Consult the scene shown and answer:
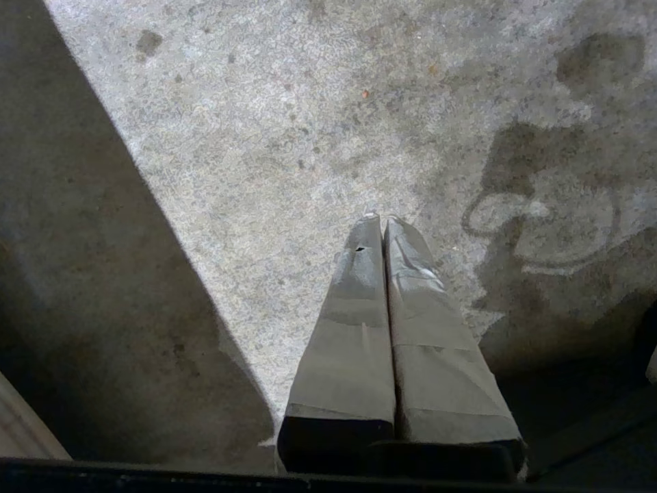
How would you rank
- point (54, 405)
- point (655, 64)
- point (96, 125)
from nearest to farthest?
point (655, 64)
point (96, 125)
point (54, 405)

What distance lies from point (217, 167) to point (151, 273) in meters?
0.15

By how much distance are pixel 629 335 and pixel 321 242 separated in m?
0.35

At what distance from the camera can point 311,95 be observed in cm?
40.8

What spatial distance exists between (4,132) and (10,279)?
0.17m

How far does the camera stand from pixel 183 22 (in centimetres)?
39.5

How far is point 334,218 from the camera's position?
452 millimetres

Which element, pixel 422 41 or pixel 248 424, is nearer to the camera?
pixel 422 41

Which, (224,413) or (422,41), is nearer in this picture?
(422,41)

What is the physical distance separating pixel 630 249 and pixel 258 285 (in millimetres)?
387

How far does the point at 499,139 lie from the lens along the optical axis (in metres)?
0.41

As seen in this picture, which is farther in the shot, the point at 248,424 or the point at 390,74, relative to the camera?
the point at 248,424

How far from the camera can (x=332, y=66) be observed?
1.301ft

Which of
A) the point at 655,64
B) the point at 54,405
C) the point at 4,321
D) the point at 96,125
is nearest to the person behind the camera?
the point at 655,64

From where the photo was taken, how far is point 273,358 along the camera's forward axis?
0.53 meters

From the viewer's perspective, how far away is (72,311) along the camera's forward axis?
52.3 cm

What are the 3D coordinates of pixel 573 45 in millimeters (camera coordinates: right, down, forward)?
(208, -171, 374)

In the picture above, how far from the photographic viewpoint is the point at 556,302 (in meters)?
0.47

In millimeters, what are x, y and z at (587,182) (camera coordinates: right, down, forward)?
(247, -61, 417)

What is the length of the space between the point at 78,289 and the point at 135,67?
25.9cm

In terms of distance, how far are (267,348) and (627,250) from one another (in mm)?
399

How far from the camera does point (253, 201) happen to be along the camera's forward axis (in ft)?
1.48

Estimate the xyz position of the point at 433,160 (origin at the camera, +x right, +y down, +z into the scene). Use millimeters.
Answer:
(100, -82, 421)
